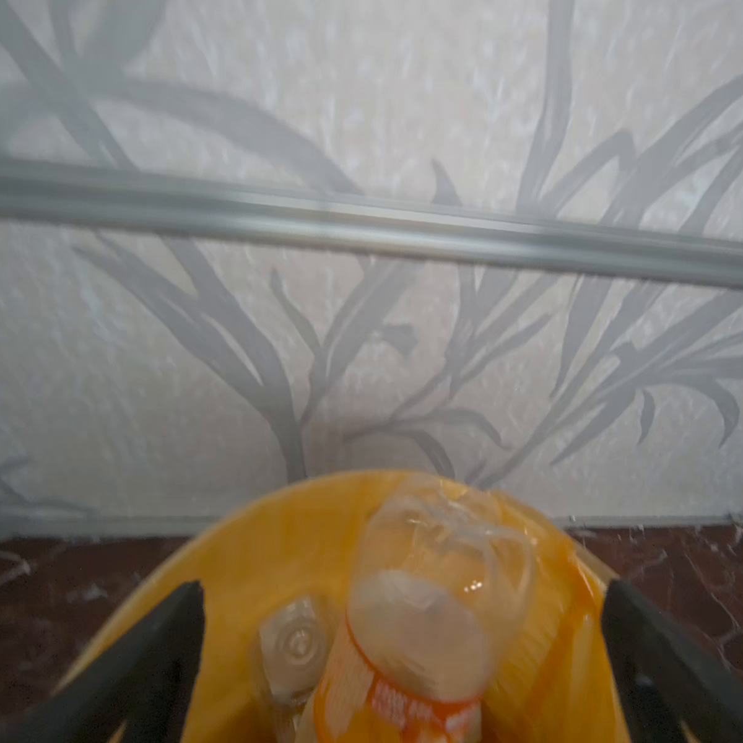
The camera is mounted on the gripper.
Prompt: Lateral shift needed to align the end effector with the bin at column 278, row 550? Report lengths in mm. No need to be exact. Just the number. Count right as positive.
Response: -72

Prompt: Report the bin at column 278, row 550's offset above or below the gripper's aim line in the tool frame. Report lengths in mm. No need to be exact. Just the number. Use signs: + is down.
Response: 113

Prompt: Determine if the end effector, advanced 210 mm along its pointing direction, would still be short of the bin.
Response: Nope

